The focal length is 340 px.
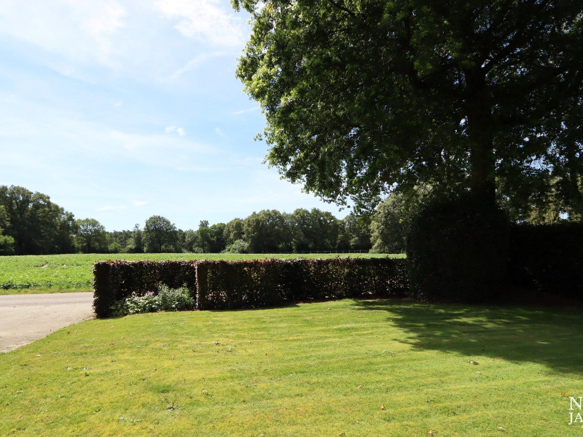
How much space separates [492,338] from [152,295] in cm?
1037

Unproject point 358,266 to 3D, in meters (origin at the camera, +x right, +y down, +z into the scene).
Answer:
(2.97, 2.12, 15.06)

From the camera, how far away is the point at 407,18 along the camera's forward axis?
11.0 meters

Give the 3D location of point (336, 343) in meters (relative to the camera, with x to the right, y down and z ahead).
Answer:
(0.94, 2.59, 7.11)

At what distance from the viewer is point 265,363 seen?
5.82m

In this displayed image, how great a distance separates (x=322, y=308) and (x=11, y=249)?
7965 centimetres

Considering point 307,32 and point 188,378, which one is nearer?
point 188,378

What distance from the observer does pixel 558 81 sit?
11370 mm

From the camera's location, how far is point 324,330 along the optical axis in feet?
27.6

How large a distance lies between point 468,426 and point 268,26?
1447cm

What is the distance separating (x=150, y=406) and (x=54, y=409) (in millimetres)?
1168

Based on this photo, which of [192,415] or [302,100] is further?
[302,100]

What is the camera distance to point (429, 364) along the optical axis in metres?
5.65

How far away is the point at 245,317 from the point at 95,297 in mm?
4930

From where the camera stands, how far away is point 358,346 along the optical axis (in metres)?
6.86

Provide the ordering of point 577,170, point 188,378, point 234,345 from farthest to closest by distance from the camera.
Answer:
1. point 577,170
2. point 234,345
3. point 188,378

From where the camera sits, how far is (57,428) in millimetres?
3803

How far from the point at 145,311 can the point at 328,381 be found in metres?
8.66

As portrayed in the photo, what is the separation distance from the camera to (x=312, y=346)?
6877 mm

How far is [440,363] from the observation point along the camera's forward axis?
18.8 ft

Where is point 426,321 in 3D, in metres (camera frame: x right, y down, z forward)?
(3.73, 2.84, 9.47)

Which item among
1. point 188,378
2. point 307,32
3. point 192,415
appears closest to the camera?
point 192,415

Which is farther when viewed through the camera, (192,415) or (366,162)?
(366,162)
